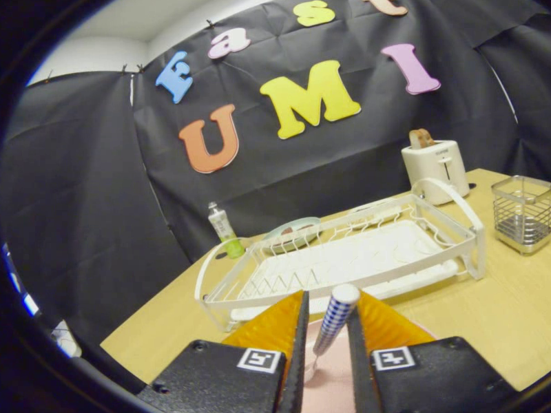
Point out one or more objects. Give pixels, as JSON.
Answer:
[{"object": "blue-checked-handled spoon", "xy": [335, 316]}, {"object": "pink plate", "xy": [328, 392]}]

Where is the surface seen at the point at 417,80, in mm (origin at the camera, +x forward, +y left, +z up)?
(591, -512, 574)

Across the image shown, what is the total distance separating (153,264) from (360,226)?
35.26 inches

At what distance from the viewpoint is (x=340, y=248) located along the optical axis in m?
0.44

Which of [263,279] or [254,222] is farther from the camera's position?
[254,222]

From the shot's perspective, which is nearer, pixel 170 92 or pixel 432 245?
pixel 432 245

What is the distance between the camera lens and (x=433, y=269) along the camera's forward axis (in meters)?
0.23

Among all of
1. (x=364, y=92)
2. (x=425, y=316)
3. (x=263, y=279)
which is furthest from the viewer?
(x=364, y=92)

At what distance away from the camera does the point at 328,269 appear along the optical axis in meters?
0.39

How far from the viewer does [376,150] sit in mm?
725

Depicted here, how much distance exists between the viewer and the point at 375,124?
70.2 cm

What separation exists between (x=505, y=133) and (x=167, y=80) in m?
1.65

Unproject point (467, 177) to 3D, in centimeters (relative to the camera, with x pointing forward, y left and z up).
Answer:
(53.3, -63.4, 11.6)

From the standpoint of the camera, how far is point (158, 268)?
0.89 metres

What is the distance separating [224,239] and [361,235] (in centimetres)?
43.9

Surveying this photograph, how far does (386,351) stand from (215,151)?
0.96 m

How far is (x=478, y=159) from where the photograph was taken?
0.58 metres

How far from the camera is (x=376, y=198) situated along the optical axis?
2.512ft
